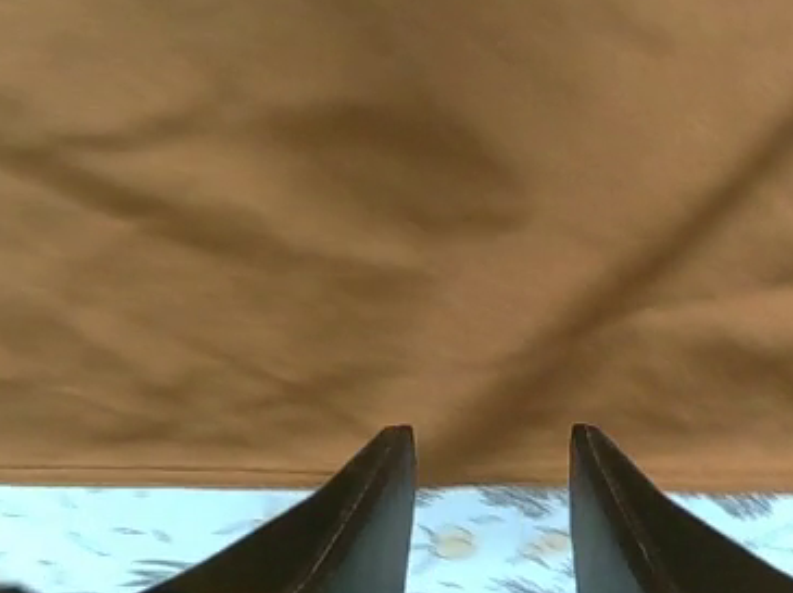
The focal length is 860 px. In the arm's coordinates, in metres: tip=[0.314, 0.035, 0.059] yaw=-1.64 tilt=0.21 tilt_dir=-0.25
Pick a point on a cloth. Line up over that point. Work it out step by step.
Cloth: pixel (248, 135)
Going straight down, the gripper lands at: (484, 287)
Error right in the image ≈ -0.045 m
Error up in the image ≈ 0.037 m
Image right, in the arm's axes = (cos(yaw), sin(yaw)) = (cos(-1.64), sin(-1.64)) = (-0.069, -0.998)
Image up, in the arm's axes = (-sin(yaw), cos(yaw)) = (0.998, -0.069)
Move = error right × image right + error up × image up = -0.045 × (-0.069, -0.998) + 0.037 × (0.998, -0.069) = (0.040, 0.042) m
Goal = tip + move = (0.314, 0.035) + (0.040, 0.042) = (0.354, 0.077) m
Length of the move = √(0.040² + 0.042²) = 0.058 m
Already lined up (within 0.02 m)? 0.058 ≥ 0.02, so no
